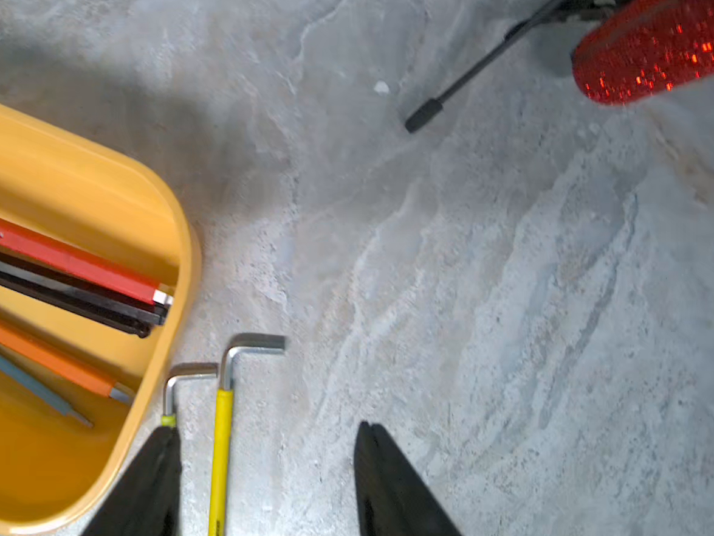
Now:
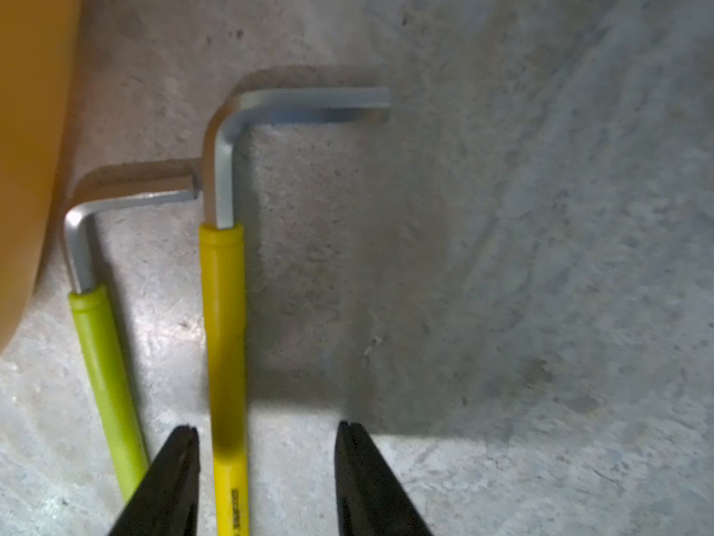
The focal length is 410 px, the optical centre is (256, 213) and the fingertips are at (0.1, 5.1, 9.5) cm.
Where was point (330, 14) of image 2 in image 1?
[267, 317]
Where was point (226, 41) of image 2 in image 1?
[233, 322]
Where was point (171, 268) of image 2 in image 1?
[202, 407]
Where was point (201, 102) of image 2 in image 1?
[222, 342]
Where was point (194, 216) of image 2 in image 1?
[215, 384]
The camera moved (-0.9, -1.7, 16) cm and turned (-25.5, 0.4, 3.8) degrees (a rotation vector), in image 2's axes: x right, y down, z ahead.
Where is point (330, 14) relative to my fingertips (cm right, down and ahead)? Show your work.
Match in image 1: (267, 317)
Lens distortion: small, but non-square pixels can throw off triangulation
Estimated depth: about 7.5 cm
Right of the camera: about 1.4 cm
Down from the camera: about -3.4 cm
Offset = (right, down, depth) - fingertips = (1.4, -3.4, 7.5) - (0.1, 5.1, 9.5) = (1.3, -8.5, -2.0) cm
Between the fingers? no
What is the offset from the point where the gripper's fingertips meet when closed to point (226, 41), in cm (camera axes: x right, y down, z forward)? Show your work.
Match in image 1: (233, 322)
Lens distortion: small, but non-square pixels can throw off triangulation
Estimated depth: about 7.8 cm
Right of the camera: about -0.6 cm
Down from the camera: about -3.1 cm
Offset = (right, down, depth) - fingertips = (-0.6, -3.1, 7.8) - (0.1, 5.1, 9.5) = (-0.7, -8.2, -1.7) cm
Between the fingers? no
